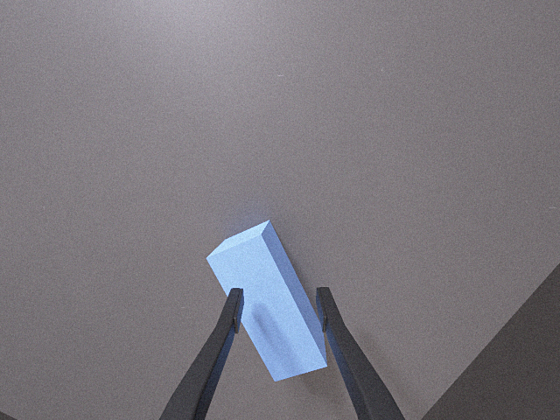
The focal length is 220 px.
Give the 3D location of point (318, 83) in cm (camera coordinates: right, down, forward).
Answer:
(2.6, -8.7, 15.0)

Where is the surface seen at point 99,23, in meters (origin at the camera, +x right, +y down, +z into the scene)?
(-0.129, -0.134, 0.156)

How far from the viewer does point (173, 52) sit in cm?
15.5

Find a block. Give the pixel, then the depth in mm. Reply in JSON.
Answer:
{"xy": [271, 301], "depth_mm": 147}

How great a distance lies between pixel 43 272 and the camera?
0.682 ft

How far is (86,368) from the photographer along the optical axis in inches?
8.99

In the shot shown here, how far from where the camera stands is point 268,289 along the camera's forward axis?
146 millimetres

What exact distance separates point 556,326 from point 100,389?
71.12 inches

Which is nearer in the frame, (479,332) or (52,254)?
(479,332)

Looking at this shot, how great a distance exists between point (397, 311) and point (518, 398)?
181.3 centimetres

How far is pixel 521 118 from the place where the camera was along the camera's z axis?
0.142m

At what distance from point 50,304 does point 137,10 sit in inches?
10.74

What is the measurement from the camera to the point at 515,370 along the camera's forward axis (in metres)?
1.146

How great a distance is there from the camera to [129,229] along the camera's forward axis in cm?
18.9

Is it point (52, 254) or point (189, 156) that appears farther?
point (52, 254)

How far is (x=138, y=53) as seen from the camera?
0.158 metres

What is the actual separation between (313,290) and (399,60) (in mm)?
176

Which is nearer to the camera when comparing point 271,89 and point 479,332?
point 271,89
